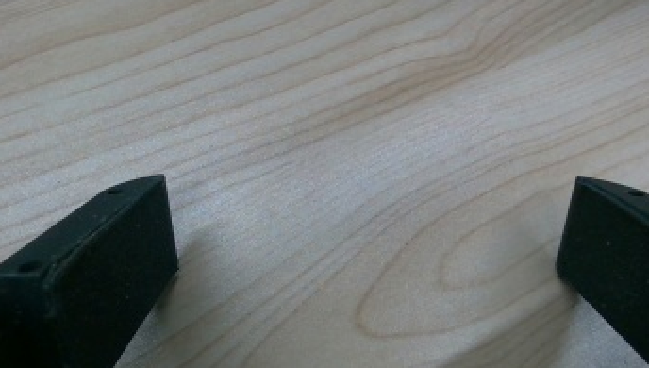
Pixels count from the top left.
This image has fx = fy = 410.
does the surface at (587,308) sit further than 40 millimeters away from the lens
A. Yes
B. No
A
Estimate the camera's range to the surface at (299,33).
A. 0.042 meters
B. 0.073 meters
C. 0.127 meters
C
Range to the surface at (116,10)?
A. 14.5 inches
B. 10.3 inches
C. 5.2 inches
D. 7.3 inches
C
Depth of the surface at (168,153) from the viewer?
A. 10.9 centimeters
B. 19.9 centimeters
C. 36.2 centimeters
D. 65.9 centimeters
A
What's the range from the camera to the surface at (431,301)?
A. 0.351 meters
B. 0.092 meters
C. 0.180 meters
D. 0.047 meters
B
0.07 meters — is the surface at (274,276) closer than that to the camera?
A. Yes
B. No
B
